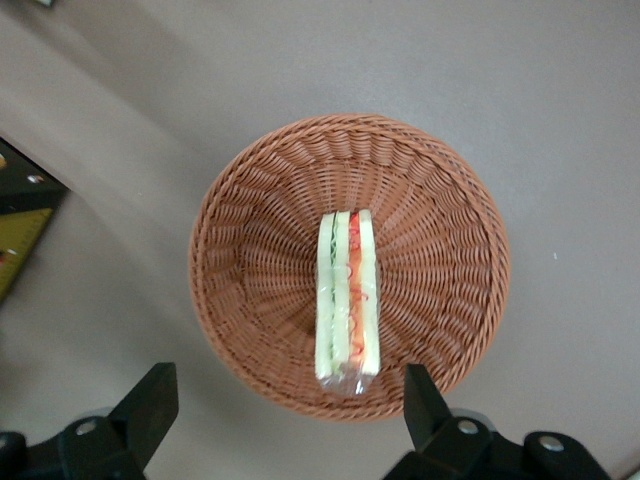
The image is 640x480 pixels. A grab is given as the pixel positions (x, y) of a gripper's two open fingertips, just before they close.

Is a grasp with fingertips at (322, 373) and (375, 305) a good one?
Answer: No

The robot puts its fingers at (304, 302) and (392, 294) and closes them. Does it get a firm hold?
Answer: Yes

